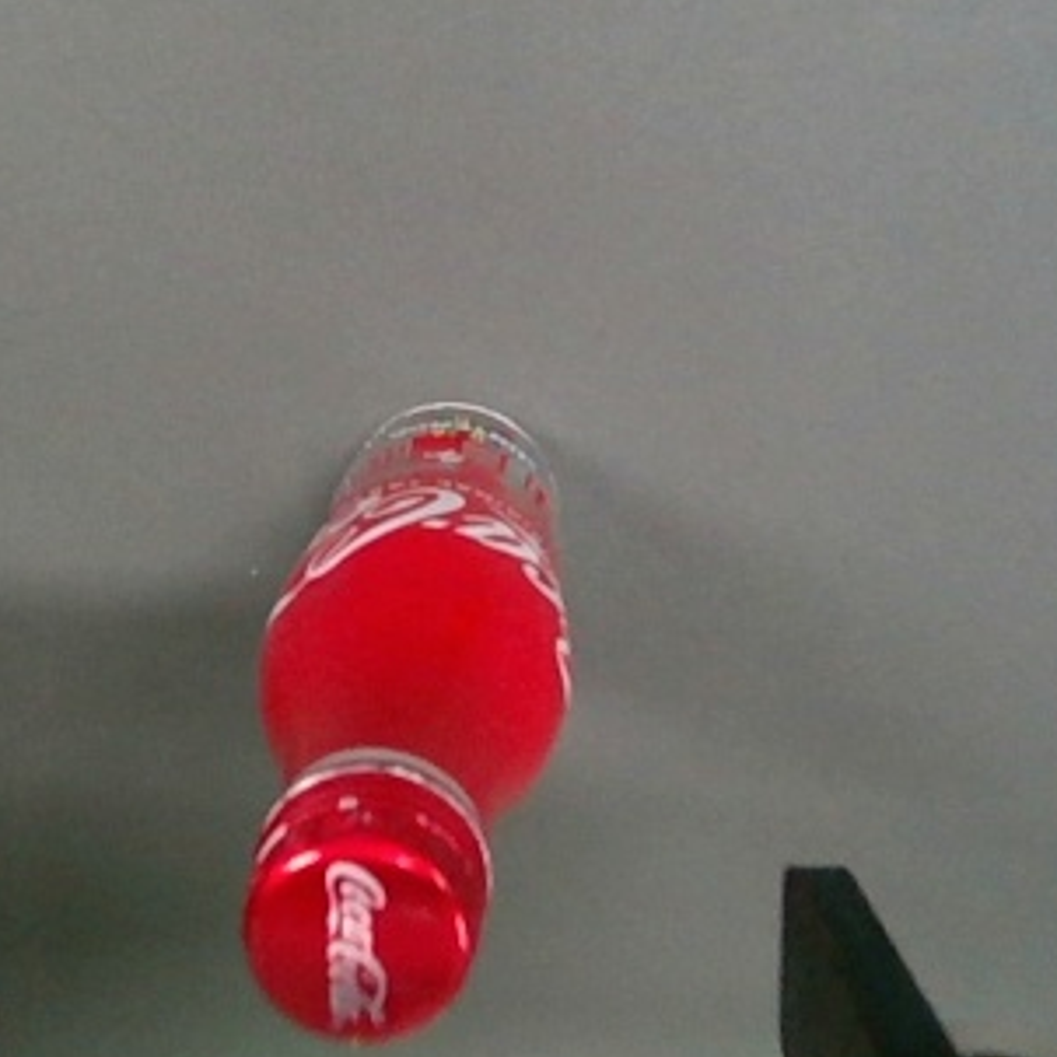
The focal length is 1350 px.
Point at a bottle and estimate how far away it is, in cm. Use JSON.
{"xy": [418, 631], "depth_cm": 19.8}
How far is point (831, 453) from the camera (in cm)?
33.1
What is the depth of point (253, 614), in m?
0.341
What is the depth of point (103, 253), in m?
0.323
